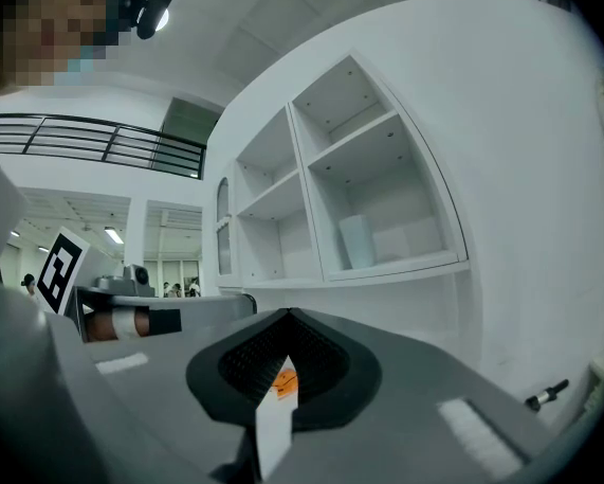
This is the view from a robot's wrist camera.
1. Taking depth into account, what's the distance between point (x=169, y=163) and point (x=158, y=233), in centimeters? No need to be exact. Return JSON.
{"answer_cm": 152}
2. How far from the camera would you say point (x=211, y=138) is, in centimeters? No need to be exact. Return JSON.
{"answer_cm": 204}
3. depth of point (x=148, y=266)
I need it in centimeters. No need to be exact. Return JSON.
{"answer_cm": 421}
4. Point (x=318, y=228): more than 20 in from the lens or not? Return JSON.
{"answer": false}
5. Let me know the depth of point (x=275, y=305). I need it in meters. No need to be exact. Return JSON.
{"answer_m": 0.79}
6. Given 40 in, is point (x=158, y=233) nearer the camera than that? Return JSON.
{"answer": false}
